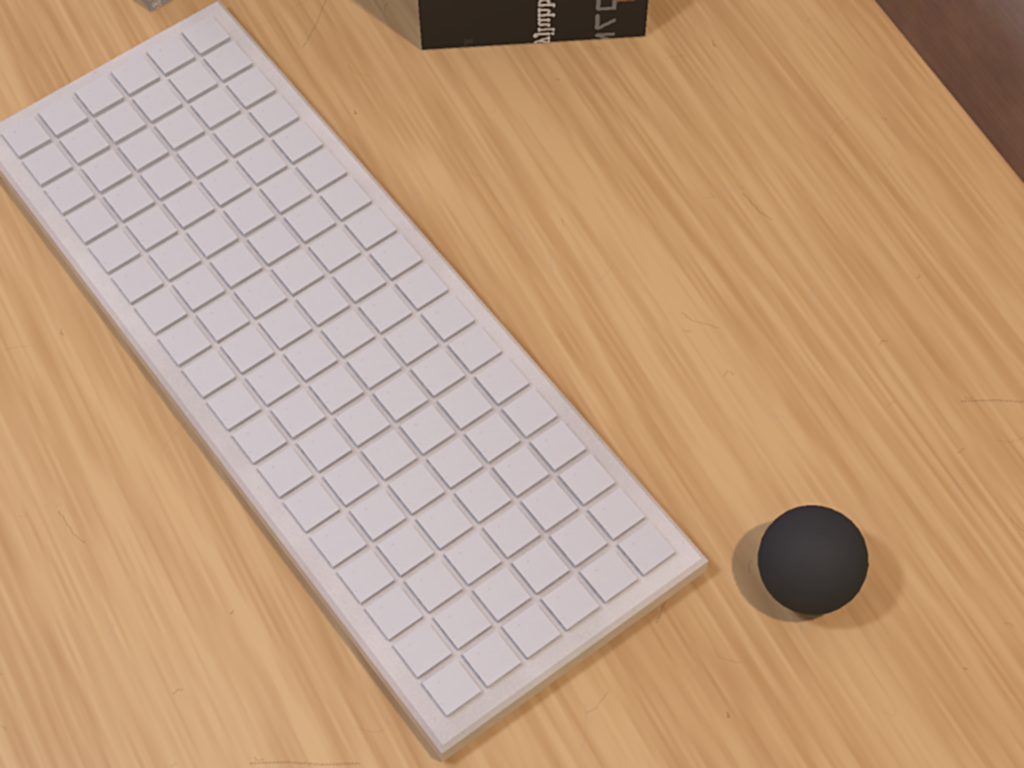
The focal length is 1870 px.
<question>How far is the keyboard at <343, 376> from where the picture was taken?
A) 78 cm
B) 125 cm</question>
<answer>A</answer>
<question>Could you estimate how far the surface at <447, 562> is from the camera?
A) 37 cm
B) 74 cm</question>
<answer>B</answer>
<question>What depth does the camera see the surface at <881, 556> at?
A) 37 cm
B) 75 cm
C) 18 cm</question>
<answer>B</answer>
